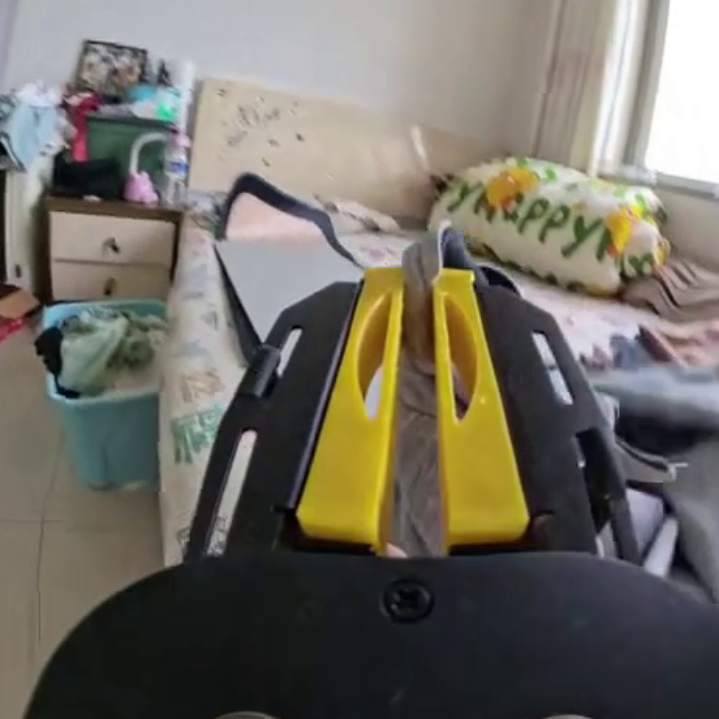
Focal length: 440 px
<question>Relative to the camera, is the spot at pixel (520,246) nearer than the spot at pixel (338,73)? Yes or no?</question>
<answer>yes</answer>
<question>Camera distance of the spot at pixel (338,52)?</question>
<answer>Maybe 6.5ft.</answer>
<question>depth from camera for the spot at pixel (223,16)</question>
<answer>Estimated at 5.6ft.</answer>
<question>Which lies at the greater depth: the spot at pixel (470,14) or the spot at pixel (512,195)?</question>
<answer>The spot at pixel (470,14), it's more distant.</answer>
